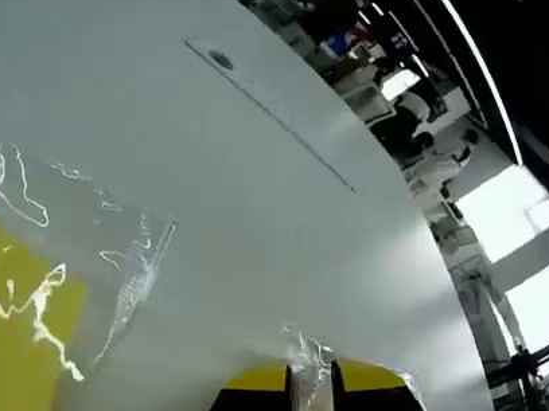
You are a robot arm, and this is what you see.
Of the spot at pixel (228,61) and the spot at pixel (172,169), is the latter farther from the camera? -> nope
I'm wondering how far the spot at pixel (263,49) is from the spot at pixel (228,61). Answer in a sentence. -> The spot at pixel (228,61) and the spot at pixel (263,49) are 22.1 cm apart.
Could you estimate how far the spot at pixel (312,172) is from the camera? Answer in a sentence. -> Looking through the camera, the spot at pixel (312,172) is about 31.5 cm away.
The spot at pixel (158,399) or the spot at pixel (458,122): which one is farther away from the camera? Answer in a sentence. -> Between the spot at pixel (158,399) and the spot at pixel (458,122), the one lying at greater depth is the spot at pixel (458,122).
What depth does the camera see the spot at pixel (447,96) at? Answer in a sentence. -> The image puts the spot at pixel (447,96) at a depth of 525.1 cm.
